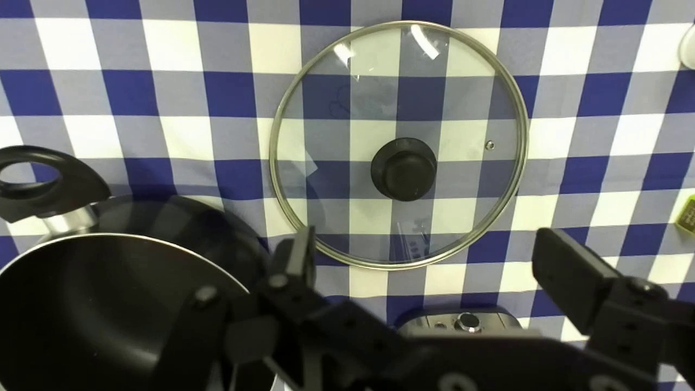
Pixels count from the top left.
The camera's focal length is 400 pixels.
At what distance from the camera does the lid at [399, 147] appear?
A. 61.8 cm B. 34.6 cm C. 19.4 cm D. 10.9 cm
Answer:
B
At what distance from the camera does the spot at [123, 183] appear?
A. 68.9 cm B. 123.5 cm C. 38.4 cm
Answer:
C
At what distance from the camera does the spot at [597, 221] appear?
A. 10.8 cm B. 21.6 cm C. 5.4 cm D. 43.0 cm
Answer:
D
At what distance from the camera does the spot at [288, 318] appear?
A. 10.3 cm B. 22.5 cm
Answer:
A
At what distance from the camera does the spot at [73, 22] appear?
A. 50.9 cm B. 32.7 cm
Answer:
B
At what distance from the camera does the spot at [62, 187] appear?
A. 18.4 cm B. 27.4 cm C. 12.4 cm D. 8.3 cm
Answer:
B
